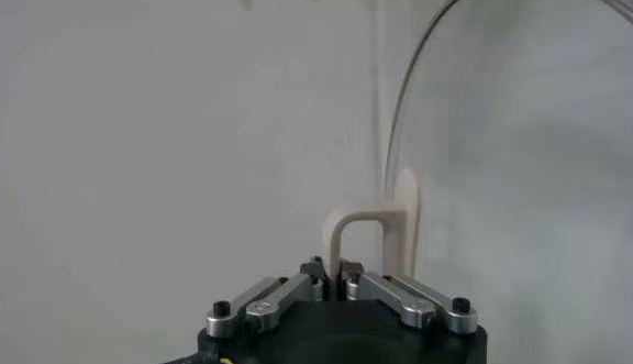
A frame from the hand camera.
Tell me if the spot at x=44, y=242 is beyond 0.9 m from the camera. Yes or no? no
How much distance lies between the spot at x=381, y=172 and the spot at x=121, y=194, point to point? 0.428 m
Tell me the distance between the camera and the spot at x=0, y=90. 0.521 m
